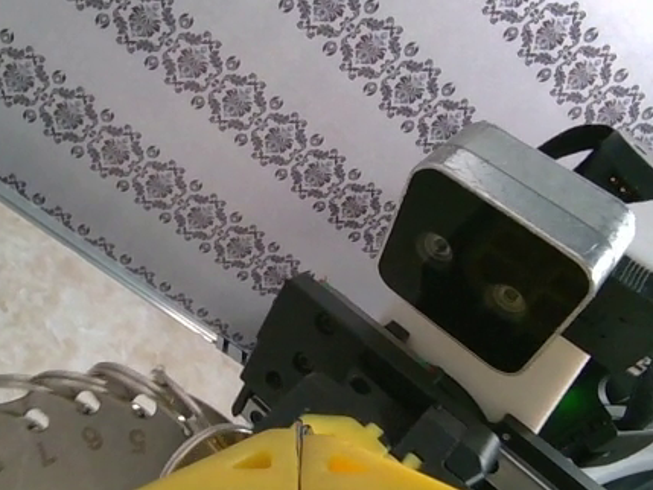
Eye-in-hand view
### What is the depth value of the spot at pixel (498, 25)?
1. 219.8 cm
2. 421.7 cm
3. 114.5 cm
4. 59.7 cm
4

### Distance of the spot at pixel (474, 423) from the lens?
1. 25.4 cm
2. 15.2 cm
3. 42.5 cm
2

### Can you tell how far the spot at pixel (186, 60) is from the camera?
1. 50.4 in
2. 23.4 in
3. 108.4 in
2

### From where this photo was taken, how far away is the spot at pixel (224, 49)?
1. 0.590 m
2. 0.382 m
1

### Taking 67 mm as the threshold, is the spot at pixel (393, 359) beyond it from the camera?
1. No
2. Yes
2

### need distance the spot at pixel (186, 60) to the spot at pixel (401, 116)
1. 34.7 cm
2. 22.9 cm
2

